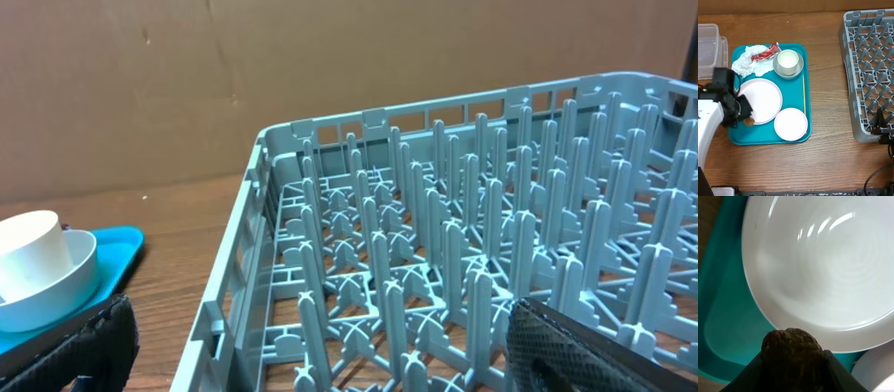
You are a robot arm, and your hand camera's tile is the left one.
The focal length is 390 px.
<question>How far does the cup @ <15, 249> sit to either side of the jaws?
Options: right by 273 mm | left by 273 mm</question>
<answer>left by 273 mm</answer>
<question>depth of the cup @ <15, 249>
Options: 484 mm | 345 mm</question>
<answer>345 mm</answer>
